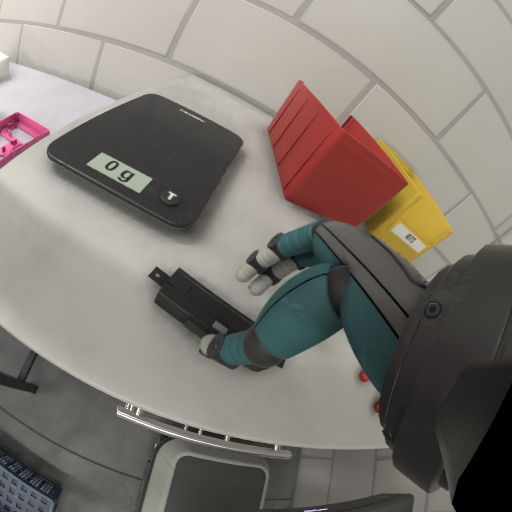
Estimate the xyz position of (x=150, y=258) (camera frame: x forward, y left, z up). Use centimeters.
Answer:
(18.1, 8.2, -0.2)

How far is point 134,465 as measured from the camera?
0.611m

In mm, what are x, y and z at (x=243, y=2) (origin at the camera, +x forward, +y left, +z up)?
(337, 27, 551)

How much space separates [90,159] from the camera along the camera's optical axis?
176 mm

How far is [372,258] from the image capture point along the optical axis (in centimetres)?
7.2

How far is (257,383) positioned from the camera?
169 millimetres

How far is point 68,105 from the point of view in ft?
1.342

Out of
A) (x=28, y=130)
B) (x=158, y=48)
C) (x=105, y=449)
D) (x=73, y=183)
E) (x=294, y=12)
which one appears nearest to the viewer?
(x=73, y=183)

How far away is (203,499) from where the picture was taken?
19.23 inches

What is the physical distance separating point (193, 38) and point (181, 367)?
0.646 meters

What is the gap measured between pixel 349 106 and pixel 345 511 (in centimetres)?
75.5

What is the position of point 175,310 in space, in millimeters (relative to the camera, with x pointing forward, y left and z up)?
(157, 54, -36)

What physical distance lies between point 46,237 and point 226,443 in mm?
252

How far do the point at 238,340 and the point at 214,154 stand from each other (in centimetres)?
23.8

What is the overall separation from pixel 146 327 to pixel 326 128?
28.7cm

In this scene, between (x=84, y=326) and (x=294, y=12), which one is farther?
(x=294, y=12)

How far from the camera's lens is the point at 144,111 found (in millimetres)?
257

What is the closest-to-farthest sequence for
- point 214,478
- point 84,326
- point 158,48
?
point 84,326 < point 158,48 < point 214,478

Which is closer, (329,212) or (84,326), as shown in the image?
(84,326)

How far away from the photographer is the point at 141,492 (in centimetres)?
48.8

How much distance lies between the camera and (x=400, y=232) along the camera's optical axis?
40.3 cm

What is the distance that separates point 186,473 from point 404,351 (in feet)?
2.740

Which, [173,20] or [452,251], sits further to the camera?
[452,251]
